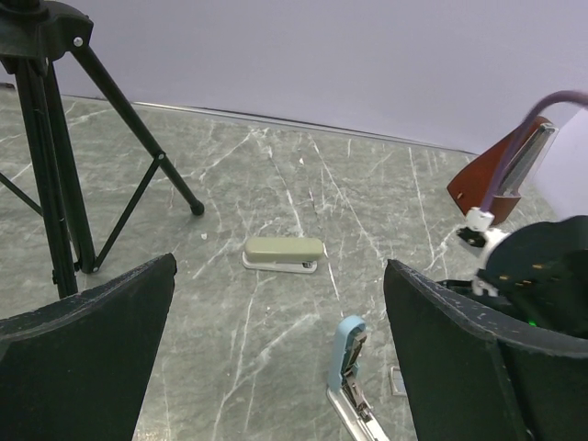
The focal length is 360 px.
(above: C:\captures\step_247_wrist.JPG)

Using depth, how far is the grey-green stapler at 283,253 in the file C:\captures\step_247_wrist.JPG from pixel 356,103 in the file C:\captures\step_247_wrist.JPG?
0.423 m.

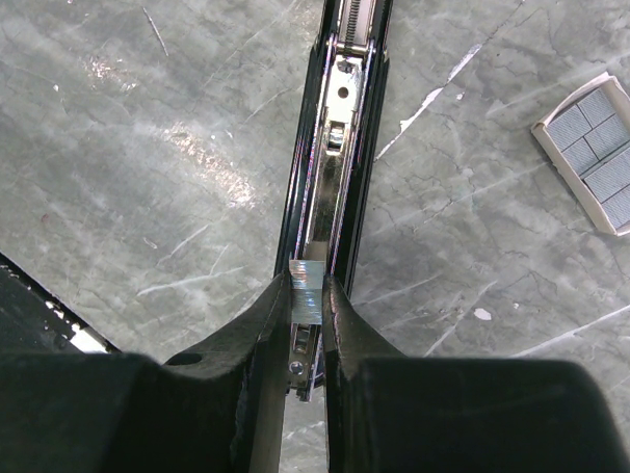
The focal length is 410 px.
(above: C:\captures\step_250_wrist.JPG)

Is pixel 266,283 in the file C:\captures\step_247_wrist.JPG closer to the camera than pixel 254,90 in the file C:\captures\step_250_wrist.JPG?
No.

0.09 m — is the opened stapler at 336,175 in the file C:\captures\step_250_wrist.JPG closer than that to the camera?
No.

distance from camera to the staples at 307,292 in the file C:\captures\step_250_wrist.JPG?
0.142 m.

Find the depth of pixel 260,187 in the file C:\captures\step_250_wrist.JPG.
0.181 m.

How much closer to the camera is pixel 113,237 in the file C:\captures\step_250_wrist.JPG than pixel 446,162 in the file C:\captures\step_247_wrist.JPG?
0.620 m.

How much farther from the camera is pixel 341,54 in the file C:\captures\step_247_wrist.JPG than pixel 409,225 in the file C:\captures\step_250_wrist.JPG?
0.476 m.

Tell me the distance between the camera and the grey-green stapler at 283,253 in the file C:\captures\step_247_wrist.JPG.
0.469 m.

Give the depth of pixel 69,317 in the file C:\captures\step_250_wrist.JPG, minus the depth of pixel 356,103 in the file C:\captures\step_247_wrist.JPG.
-0.543 m.

